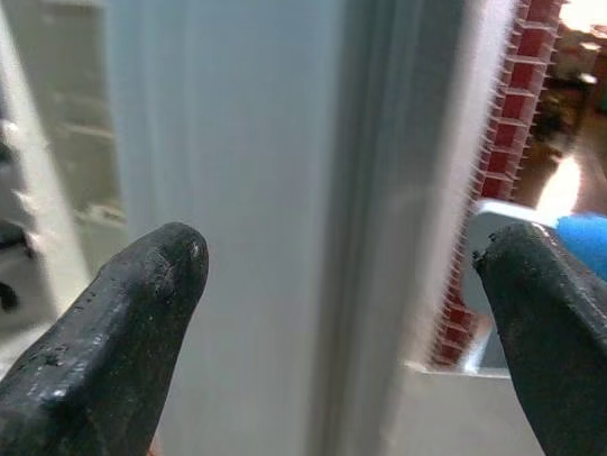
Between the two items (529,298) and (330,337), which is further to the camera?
(330,337)

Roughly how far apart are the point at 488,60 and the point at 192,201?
2.403ft

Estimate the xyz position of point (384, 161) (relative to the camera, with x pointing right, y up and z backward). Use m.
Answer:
(0.029, 0.024, -0.165)

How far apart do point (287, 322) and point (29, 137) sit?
2.544 ft

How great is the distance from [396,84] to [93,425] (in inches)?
5.24

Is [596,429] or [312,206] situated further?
[312,206]

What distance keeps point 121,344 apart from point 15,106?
0.86 m

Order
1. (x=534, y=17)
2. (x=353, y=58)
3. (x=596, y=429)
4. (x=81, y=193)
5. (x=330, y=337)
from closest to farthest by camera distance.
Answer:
(x=596, y=429)
(x=353, y=58)
(x=330, y=337)
(x=534, y=17)
(x=81, y=193)

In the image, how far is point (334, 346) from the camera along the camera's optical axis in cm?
21.1

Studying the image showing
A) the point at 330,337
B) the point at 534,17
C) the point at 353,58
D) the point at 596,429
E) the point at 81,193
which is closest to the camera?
the point at 596,429

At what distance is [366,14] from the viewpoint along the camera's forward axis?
0.15 metres

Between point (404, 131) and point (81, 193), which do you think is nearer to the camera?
point (404, 131)

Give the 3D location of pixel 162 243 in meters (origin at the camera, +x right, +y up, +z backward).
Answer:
(-0.027, -0.003, -0.085)

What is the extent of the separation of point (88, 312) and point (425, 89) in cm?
12.5

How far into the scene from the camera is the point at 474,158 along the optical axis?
0.83 metres

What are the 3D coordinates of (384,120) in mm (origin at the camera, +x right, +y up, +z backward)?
(28, 38, -159)

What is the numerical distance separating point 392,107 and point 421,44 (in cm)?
2.2

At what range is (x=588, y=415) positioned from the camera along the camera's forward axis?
64 millimetres

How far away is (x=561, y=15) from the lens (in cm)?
70.4

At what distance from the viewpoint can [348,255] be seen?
0.618ft

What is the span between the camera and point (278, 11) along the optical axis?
15.1cm

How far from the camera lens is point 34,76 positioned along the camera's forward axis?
2.549 ft

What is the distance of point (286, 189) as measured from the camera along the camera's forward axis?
18.2cm
